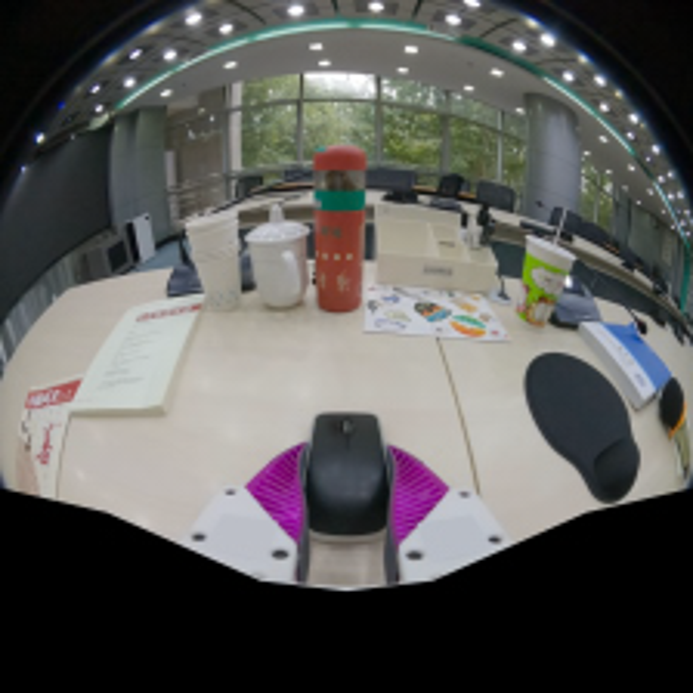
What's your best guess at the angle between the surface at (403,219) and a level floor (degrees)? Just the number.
33
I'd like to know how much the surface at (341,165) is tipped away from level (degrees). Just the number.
88
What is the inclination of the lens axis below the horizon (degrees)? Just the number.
37
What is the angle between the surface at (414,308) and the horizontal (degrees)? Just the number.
2
